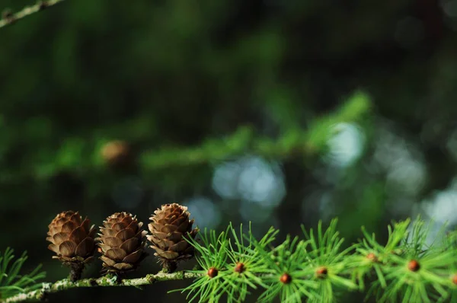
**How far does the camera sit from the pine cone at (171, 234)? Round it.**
Its depth is about 33 cm.

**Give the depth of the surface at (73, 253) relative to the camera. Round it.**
Around 34 cm.

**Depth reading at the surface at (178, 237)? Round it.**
Close to 33 cm.

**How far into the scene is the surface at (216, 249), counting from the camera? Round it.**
I'd say 33 cm.

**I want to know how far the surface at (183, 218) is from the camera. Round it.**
The camera is 33 cm from the surface at (183, 218).

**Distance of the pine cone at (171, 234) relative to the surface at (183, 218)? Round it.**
roughly 1 cm

